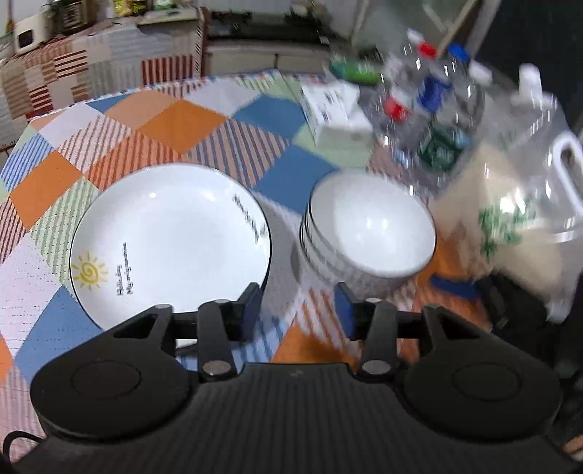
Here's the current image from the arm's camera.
So how far away from us is the point at x=357, y=331 in this picture? A rough figure will do. -> 10cm
So how far away from us is the tissue box at x=335, y=113 in this picture? A rough figure will do. -> 40cm
So how far away from us is the point at x=117, y=142 in this picture? A rough figure will do. -> 36cm
So how far away from us is the point at x=186, y=250 in this picture? A rough figure will do. -> 26cm
So how far away from us is the point at x=82, y=256 in this picture? A rough figure will do. -> 20cm
So how far away from us is the point at x=263, y=382 in this picture? A rough figure will do. -> 6cm
Checking: how far is the tissue box at x=335, y=113 from the point at x=258, y=352? A rough figure will do. -> 36cm
Distance of the point at x=320, y=309 relative to the point at x=357, y=331? A rough figure will do. -> 17cm
